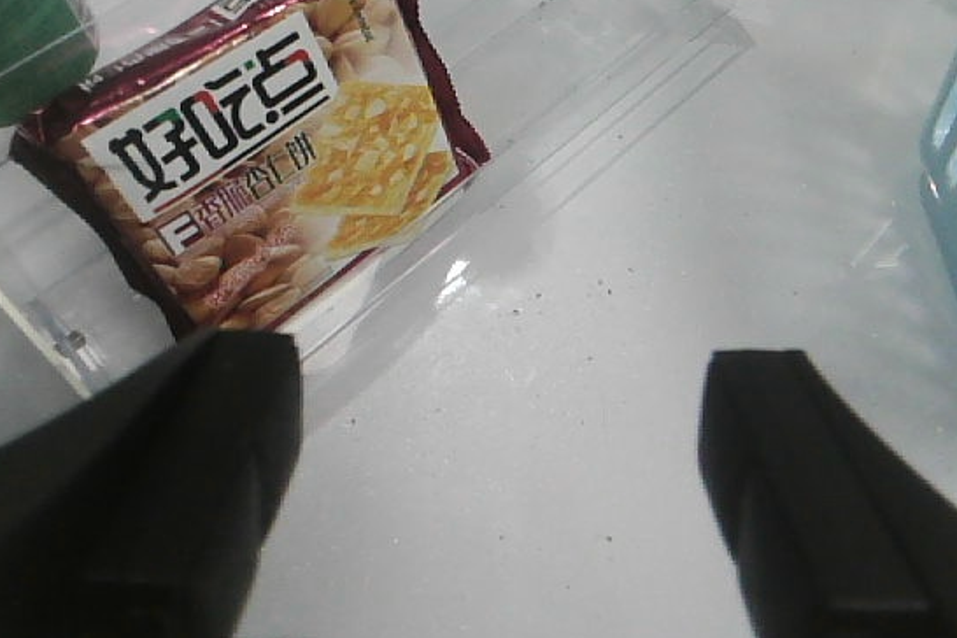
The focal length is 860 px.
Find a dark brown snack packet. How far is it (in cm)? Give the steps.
Position in the image: (281, 139)
Opposite edges: (109, 244), (434, 49)
Apparent size = √((434 − 109)² + (244 − 49)²) = 379 px
Actual size ≈ 13.7 cm
Distance = focal length × actual size / apparent size = 860 × 13.7 / 379 = 31.1 cm
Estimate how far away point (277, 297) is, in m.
0.33
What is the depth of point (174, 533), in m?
0.08
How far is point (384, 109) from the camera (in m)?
0.33
